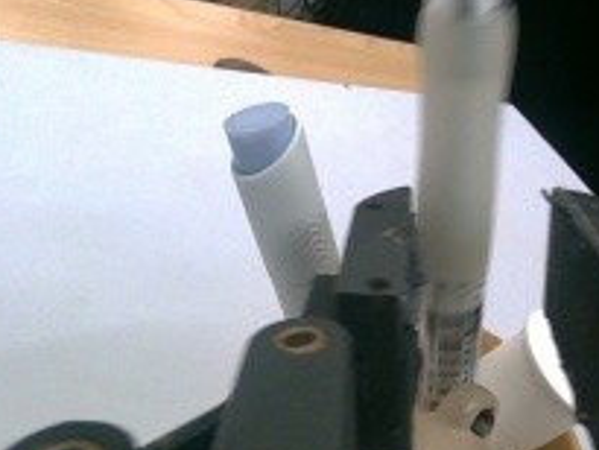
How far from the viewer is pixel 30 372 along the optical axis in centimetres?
18.8

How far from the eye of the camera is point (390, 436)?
76 mm

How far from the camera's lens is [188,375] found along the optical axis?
0.682ft

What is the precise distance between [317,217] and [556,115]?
1.195 metres

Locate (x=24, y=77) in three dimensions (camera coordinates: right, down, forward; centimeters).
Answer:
(-10.5, -5.8, 27.3)

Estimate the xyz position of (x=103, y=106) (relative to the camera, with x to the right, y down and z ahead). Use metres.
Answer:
(-0.078, -0.049, 0.282)

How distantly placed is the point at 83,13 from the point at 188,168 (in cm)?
14.1

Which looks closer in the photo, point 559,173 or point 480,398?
point 480,398

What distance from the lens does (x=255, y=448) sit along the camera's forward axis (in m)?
0.056

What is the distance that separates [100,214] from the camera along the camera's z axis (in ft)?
0.785

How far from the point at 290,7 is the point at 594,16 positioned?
0.941m

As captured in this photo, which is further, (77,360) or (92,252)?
(92,252)

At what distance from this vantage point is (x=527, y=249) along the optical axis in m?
0.364

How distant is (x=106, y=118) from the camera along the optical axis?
10.93 inches

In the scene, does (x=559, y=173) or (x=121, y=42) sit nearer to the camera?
(x=121, y=42)

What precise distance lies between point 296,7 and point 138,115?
1604mm

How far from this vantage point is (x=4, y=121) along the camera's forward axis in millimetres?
251
